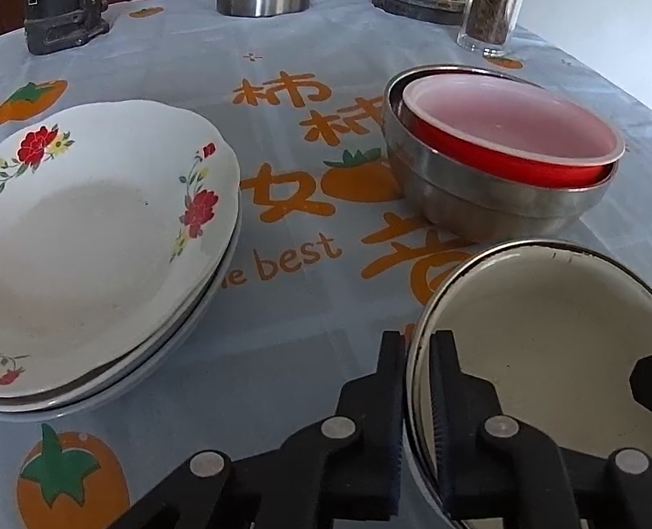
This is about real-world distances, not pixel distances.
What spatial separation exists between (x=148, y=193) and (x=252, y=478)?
0.164 metres

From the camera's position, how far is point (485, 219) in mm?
175

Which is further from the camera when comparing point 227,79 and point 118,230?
point 227,79

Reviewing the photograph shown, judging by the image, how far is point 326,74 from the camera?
344 millimetres

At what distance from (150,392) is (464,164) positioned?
154 millimetres

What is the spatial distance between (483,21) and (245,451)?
0.485 m

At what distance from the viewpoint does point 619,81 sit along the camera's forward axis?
1375 mm

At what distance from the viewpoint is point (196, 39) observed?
1.333 feet

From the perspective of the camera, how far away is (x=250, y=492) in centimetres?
7.2

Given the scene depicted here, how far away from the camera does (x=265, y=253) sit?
7.95 inches

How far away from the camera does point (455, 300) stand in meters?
0.118

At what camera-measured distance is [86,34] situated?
415 millimetres

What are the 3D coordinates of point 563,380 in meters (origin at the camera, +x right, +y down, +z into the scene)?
(0.081, 0.043, 0.128)

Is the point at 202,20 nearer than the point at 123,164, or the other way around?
the point at 123,164

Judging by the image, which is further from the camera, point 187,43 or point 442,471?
point 187,43

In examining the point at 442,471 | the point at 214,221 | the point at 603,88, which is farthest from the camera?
the point at 603,88

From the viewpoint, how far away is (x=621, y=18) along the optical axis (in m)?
1.245

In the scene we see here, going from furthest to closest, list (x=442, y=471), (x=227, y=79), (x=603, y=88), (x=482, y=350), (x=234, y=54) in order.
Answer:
(x=603, y=88), (x=234, y=54), (x=227, y=79), (x=482, y=350), (x=442, y=471)

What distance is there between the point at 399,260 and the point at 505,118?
109 millimetres

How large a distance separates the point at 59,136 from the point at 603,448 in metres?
0.297

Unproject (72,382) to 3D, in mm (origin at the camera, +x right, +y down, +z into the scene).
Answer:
(-78, 36, 108)

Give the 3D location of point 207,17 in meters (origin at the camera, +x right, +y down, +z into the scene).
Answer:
(-0.167, -0.307, 0.465)

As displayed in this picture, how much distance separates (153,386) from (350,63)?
327 millimetres
